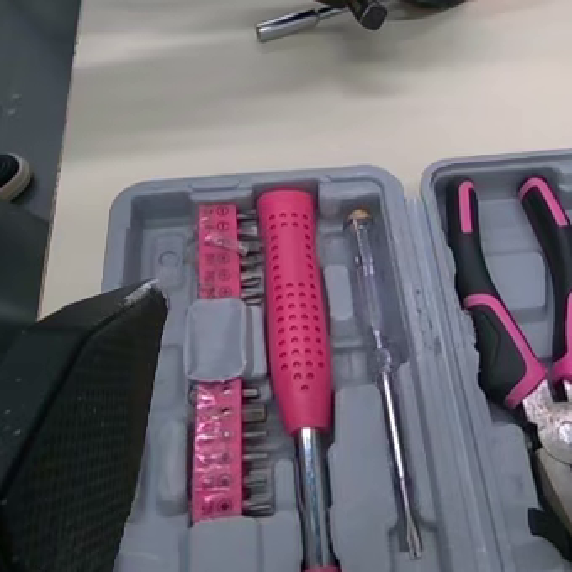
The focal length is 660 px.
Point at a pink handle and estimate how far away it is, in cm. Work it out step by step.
Position in the image: (300, 357)
Edges: (268, 314), (325, 309)
Apparent size = sqrt((325 - 268)^2 + (314 - 309)^2) = 57 px
True size: about 2.1 cm
Distance = focal length * true size / apparent size = 660 * 2.1 / 57 = 24.3 cm
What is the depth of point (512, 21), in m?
0.357
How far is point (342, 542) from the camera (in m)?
0.204
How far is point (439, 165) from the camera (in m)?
0.276
